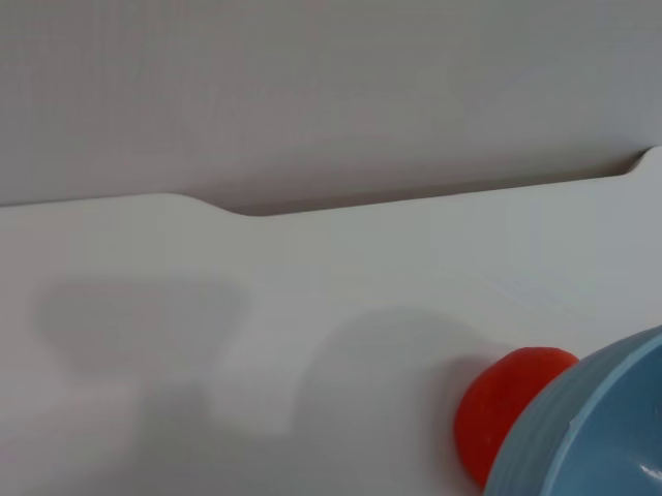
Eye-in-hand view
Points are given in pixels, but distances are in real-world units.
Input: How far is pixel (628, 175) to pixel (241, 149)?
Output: around 31.3 cm
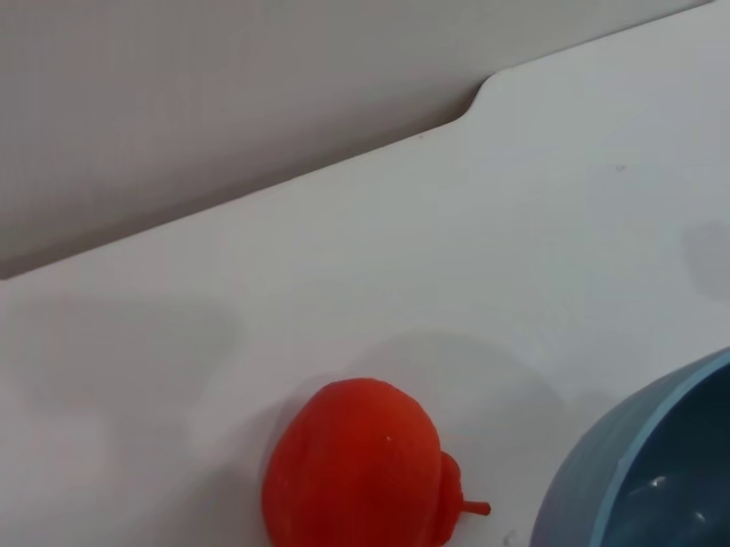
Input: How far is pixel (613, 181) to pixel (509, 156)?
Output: around 7.2 cm
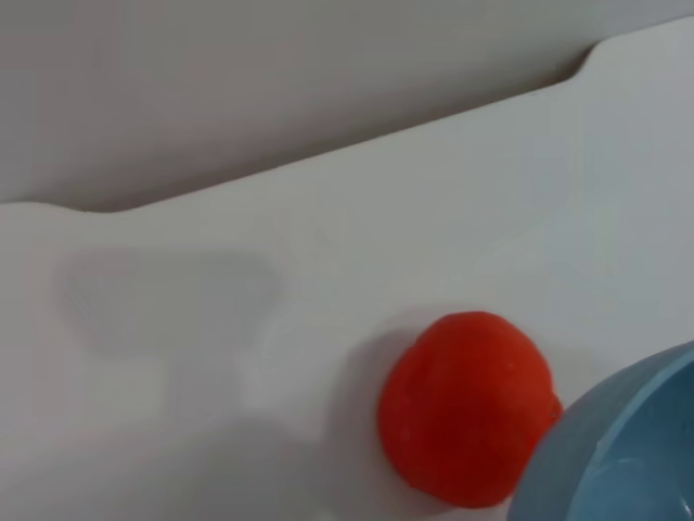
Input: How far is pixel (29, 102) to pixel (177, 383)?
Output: around 13.8 cm
